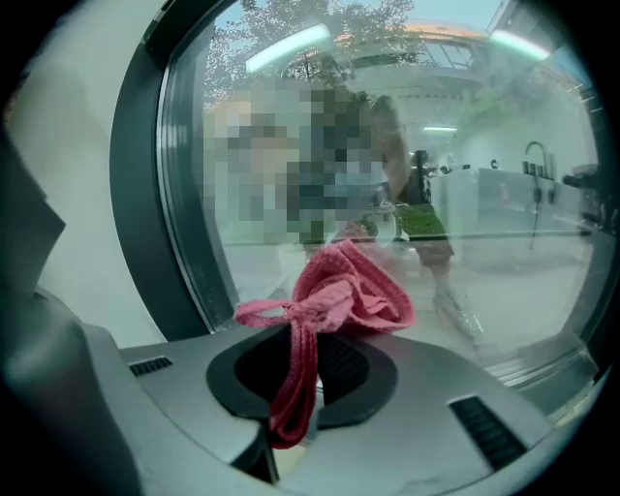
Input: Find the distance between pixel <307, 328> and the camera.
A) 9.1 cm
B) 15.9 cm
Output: A
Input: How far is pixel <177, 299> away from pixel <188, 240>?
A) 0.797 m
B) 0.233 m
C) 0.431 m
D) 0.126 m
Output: D
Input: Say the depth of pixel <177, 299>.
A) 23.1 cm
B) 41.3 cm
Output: A
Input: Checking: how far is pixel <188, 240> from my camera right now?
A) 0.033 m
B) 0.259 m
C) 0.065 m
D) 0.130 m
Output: B
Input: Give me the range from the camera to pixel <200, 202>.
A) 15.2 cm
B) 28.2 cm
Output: B
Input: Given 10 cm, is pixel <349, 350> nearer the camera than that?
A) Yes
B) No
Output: A
